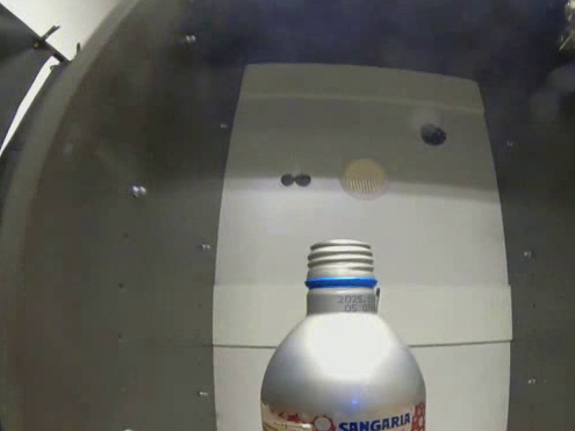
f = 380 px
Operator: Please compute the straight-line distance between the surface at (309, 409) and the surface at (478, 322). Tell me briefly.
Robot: That's roughly 33.3 cm.
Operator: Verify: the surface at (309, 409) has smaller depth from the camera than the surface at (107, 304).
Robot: yes
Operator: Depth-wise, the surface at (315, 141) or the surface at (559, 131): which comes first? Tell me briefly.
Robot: That would be the surface at (559, 131).
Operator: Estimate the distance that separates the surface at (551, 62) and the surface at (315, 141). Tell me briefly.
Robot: Roughly 29.9 cm.
